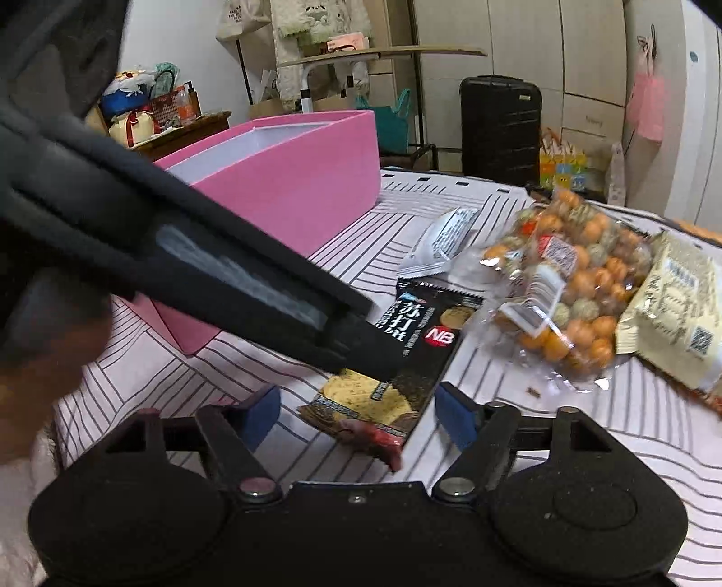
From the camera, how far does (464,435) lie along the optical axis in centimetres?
10.7

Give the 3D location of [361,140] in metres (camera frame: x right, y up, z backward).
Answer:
(0.004, 0.176, -0.311)

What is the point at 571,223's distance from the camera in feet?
0.608

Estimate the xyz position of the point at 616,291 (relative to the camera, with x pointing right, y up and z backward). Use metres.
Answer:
(0.163, 0.014, -0.166)

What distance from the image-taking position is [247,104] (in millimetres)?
1611

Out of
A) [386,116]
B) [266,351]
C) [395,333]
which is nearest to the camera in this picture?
[395,333]

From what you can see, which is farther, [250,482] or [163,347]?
[163,347]

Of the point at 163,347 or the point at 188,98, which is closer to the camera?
the point at 163,347

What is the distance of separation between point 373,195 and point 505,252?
18.6cm

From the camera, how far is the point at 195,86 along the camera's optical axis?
1.285 metres

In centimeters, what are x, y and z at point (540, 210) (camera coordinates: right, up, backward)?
(17.0, 9.6, -26.9)

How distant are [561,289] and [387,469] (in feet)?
0.435

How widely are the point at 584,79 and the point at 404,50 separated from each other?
3.620ft

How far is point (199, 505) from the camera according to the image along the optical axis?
47mm

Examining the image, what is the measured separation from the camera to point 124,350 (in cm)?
23.7

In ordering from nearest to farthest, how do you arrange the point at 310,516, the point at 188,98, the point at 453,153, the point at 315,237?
the point at 310,516, the point at 315,237, the point at 188,98, the point at 453,153

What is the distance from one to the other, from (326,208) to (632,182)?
159.1 centimetres

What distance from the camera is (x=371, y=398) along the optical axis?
0.539 ft

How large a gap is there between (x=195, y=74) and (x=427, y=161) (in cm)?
132.0

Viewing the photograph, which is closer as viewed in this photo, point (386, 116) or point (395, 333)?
point (395, 333)

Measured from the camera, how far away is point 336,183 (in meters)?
0.303

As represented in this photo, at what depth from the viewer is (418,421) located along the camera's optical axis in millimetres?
157

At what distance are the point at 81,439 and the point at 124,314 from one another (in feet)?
0.475
